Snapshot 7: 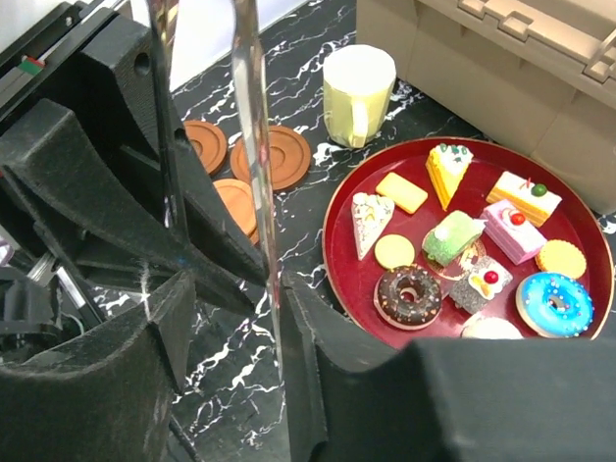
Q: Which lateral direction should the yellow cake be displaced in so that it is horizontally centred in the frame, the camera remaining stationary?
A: left
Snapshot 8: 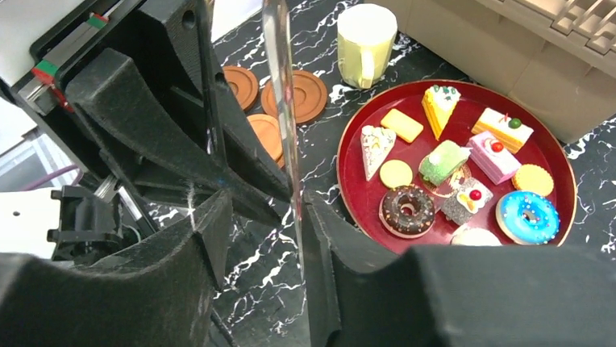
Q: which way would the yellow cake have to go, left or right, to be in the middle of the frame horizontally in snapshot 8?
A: left
